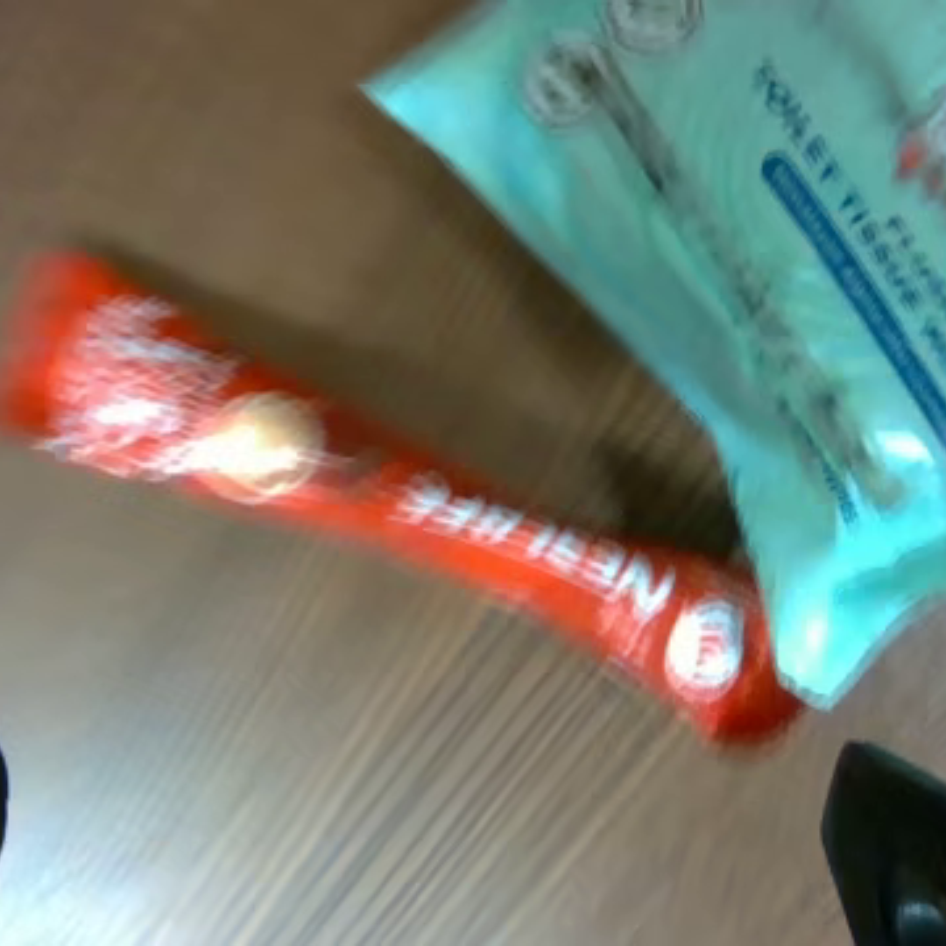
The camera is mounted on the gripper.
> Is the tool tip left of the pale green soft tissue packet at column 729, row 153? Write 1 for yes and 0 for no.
1
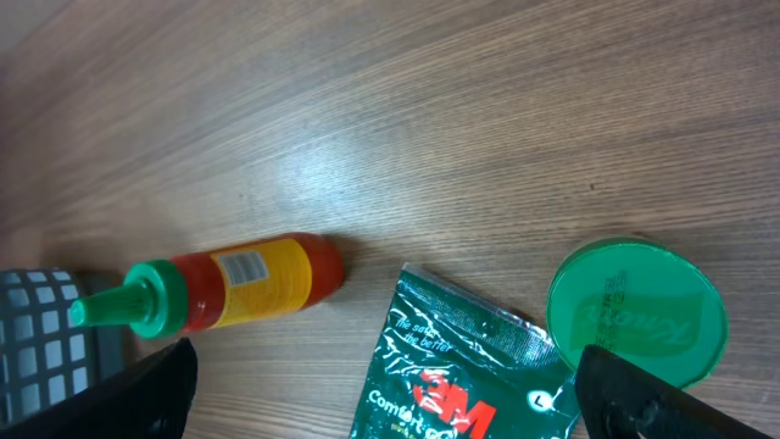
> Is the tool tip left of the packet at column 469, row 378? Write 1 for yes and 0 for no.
1
